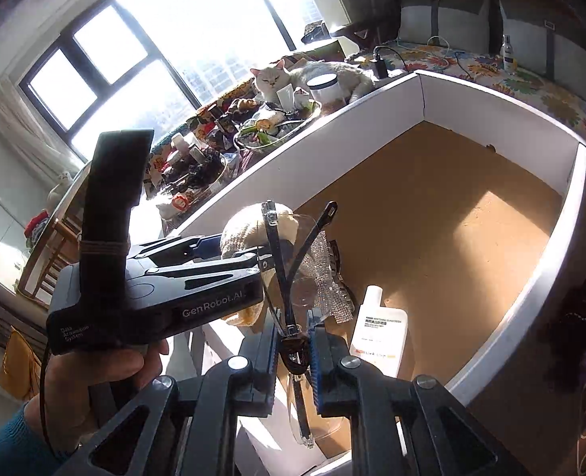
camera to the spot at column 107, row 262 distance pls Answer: 3.2 inches or so.
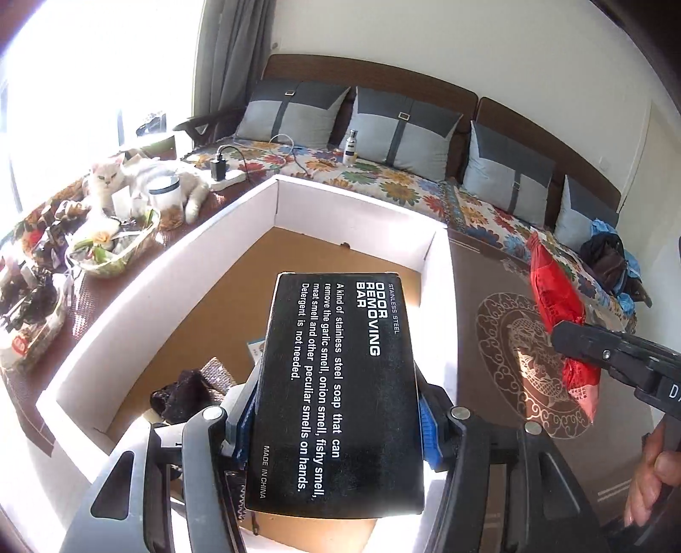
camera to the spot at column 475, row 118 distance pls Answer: 41.2 inches or so.
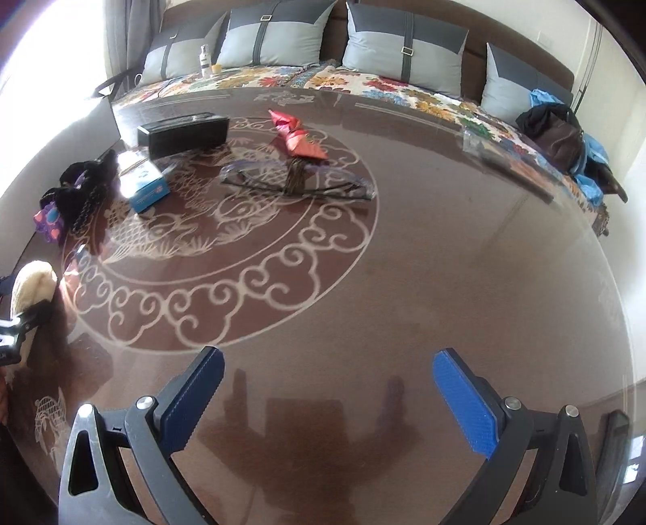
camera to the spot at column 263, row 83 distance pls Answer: 24.3 inches or so.
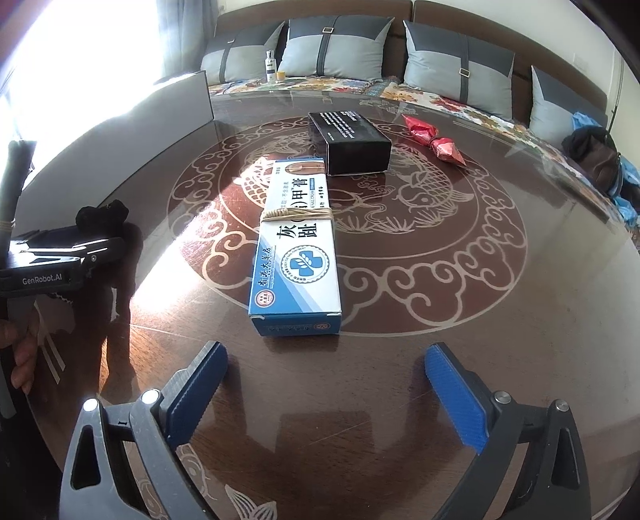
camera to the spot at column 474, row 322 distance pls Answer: 4.8 inches or so.
